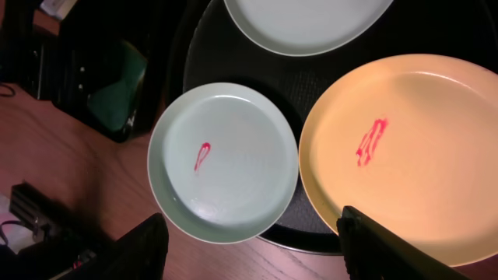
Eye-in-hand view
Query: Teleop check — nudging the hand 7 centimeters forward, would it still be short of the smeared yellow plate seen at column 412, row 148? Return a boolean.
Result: true
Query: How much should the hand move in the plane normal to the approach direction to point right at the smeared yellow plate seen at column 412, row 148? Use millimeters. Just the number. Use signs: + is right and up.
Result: 152, -33
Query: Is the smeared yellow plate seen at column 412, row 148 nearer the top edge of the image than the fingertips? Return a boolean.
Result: true
